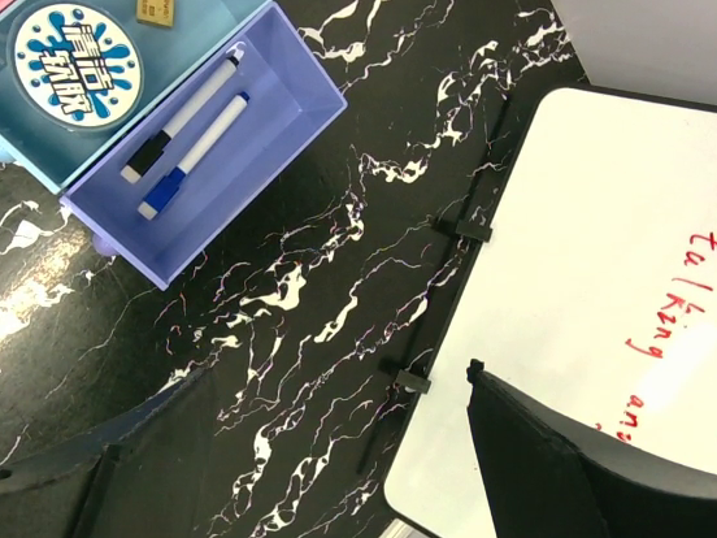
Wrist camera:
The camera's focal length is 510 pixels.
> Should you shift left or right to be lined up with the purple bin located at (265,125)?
From the hand's current position, the purple bin located at (265,125) is to the left.
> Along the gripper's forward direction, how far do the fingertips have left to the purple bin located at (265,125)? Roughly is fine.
Measured along the approach axis, the fingertips are short of the purple bin located at (265,125) by 27 cm.
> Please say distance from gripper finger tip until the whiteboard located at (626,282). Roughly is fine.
The gap from the gripper tips to the whiteboard located at (626,282) is around 35 cm.
